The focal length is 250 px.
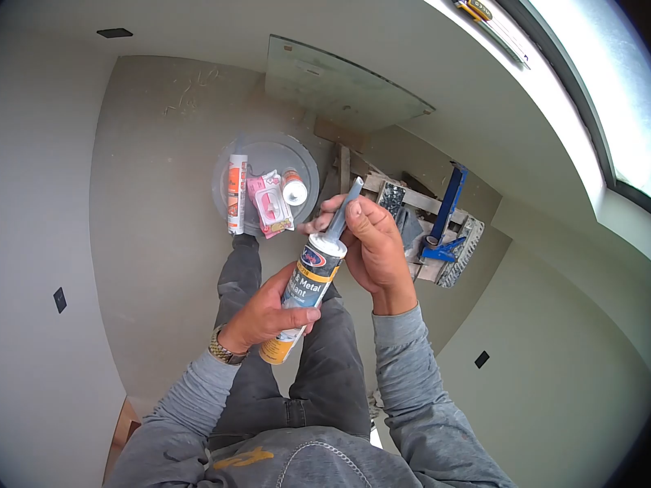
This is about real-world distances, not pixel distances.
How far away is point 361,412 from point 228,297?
464 mm

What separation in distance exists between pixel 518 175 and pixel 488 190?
0.220 meters

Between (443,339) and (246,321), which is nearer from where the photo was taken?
(246,321)

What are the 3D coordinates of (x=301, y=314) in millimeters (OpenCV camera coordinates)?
(-28, 85, 294)

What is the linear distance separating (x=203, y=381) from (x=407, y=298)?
0.304 meters

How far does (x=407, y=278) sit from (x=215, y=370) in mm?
288

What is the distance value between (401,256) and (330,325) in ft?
1.469

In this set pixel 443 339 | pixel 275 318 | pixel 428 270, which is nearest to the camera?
pixel 275 318

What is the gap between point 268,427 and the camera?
39.2cm

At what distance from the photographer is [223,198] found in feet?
2.112

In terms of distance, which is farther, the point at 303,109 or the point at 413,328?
the point at 303,109

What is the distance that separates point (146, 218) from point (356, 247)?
41.86 inches

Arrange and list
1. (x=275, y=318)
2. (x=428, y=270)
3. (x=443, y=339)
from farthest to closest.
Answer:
(x=443, y=339) > (x=428, y=270) > (x=275, y=318)

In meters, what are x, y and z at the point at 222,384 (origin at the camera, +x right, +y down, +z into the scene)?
(-0.148, 0.210, 0.305)

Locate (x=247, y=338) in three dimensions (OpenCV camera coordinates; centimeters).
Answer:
(-10.2, 12.7, 30.6)

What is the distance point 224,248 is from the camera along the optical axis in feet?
3.735

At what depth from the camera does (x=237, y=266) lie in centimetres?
79.3

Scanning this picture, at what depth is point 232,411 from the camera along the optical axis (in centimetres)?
39.7

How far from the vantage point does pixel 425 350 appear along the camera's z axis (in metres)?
0.311

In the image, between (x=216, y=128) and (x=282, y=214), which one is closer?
(x=282, y=214)

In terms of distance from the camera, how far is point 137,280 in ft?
3.419

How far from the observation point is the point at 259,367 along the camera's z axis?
52.3 cm

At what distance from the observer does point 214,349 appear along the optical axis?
30.3 centimetres
